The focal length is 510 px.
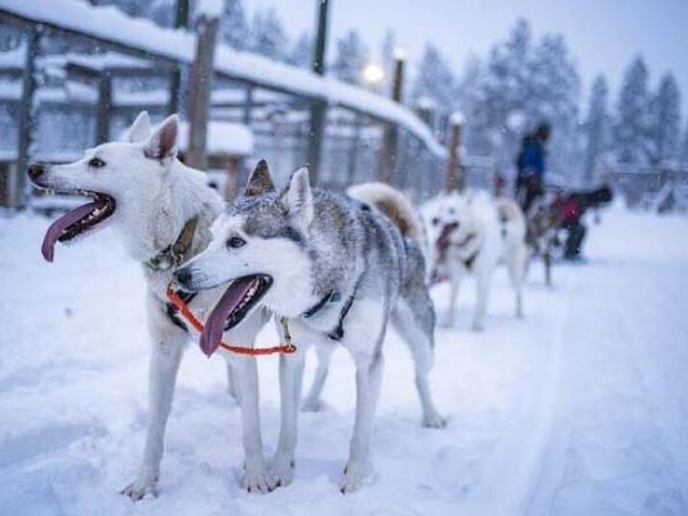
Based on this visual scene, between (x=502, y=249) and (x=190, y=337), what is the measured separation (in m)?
4.86

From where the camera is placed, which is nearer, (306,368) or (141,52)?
(306,368)

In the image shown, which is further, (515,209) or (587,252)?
(587,252)

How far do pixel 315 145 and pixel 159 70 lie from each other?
2732mm

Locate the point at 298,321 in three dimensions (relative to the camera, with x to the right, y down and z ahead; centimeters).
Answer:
(-20, 29, 229)

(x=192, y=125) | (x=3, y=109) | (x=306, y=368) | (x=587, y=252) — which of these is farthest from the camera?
(x=587, y=252)

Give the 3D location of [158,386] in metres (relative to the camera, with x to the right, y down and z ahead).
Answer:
(-0.84, 0.58, 2.28)

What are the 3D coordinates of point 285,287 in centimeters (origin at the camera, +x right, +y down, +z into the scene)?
(-24, 12, 213)

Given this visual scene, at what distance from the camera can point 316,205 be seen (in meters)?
2.32

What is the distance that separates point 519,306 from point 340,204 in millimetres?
4350

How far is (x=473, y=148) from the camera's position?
43810 mm

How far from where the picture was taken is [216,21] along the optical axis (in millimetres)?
5061

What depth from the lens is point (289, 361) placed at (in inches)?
94.3

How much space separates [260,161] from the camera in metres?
2.52

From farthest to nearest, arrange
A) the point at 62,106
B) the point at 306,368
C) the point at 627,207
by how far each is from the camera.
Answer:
the point at 627,207
the point at 62,106
the point at 306,368

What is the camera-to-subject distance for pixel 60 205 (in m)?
7.43

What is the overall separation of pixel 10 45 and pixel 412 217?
6.95 m

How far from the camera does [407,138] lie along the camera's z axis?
44.9 feet

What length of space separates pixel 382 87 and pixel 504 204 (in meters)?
38.1

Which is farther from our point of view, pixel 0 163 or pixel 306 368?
pixel 0 163

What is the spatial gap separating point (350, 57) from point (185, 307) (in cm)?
4471

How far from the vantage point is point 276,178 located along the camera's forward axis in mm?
13562

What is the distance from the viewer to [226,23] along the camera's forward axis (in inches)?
1305
